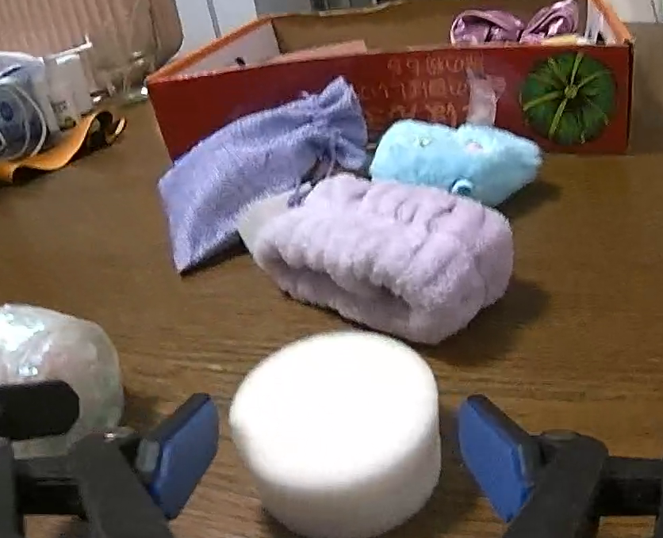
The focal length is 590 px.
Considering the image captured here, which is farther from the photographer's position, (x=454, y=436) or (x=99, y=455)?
(x=454, y=436)

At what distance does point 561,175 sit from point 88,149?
433 mm

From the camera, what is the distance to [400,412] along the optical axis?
13.7 cm

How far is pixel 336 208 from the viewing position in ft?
0.777

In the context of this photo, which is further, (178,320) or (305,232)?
(178,320)

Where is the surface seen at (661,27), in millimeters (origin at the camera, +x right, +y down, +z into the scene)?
(407, -299, 603)

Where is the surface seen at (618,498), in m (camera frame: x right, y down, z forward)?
(0.048, 0.039, 0.085)

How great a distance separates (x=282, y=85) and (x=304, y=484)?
0.290 meters

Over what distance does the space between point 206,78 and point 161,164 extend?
3.92 inches

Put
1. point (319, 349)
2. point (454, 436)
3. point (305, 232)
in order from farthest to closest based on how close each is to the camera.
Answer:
point (305, 232) > point (454, 436) > point (319, 349)

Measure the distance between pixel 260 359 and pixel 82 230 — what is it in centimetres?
20.9

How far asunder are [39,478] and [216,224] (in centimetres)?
22.2

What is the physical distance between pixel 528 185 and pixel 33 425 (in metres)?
0.267

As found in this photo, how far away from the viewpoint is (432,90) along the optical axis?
0.338 m

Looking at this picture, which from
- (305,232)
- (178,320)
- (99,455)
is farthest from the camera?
(178,320)

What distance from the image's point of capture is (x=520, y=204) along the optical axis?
295 mm

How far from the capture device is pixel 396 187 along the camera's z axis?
0.233 metres

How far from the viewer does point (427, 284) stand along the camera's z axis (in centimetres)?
19.7

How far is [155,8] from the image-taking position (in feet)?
2.322

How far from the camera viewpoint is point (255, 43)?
54.2cm

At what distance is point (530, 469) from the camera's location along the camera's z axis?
93 mm

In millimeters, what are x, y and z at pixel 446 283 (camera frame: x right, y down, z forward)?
(39, 5, 196)

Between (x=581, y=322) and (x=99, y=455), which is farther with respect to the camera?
(x=581, y=322)
